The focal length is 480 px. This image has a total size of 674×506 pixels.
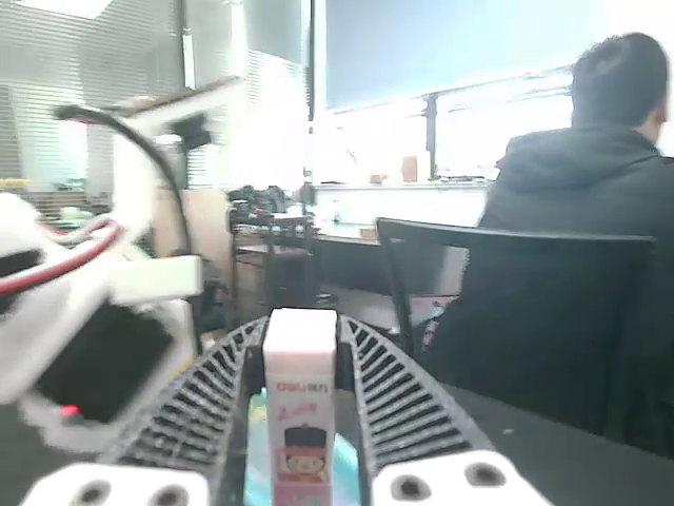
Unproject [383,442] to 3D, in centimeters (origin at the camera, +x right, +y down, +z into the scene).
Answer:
(0.9, 3.4, 8.5)

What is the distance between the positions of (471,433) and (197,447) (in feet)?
0.156

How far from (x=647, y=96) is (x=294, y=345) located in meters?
0.793

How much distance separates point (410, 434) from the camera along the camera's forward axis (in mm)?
86

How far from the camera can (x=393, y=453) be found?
8.2 cm

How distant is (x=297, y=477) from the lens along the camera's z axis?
0.131m

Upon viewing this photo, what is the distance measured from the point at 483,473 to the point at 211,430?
0.048 meters

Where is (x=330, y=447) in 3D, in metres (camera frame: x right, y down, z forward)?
(0.000, 0.052, 0.127)

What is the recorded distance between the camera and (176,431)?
0.086 m

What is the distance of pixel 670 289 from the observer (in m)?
0.559

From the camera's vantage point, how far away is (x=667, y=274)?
558 millimetres

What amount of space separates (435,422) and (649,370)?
24.11 inches

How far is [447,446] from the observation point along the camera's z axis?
0.269 feet

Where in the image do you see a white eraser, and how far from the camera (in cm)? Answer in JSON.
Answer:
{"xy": [300, 423], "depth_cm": 12.4}

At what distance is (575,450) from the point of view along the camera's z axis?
402 mm
